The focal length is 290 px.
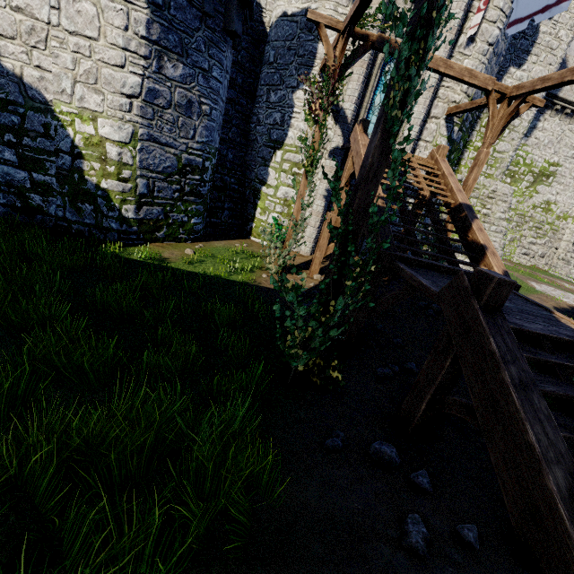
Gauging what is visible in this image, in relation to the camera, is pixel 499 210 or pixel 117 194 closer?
pixel 117 194

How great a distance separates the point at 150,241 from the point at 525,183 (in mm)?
31343

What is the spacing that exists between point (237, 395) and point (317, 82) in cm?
910

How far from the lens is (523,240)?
27.1 metres

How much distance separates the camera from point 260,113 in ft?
43.8

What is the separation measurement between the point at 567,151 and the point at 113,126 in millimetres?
34419

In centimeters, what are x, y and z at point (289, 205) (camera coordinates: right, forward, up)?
(11, 1354, 383)

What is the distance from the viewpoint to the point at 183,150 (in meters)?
9.84

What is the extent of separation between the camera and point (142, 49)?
7.86 meters

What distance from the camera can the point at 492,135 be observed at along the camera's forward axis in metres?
9.63

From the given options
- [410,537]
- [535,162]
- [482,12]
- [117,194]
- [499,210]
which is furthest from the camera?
[535,162]

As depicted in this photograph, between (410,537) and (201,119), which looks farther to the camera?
(201,119)

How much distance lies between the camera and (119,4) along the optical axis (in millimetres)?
7336

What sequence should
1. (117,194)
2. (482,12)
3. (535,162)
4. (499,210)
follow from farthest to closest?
(535,162) > (499,210) > (482,12) > (117,194)

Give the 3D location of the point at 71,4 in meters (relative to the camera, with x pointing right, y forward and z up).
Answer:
(-5.46, 7.26, 7.16)

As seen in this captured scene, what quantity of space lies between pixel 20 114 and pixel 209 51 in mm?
5776

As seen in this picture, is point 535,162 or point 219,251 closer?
point 219,251

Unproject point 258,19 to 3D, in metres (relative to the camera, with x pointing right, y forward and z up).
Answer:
(-1.32, 13.44, 12.53)

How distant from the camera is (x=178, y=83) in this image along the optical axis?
8.87 m

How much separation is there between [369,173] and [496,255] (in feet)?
17.3

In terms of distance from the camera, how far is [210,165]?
1133cm

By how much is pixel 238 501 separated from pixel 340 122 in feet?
43.0

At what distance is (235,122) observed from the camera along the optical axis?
13.4 metres
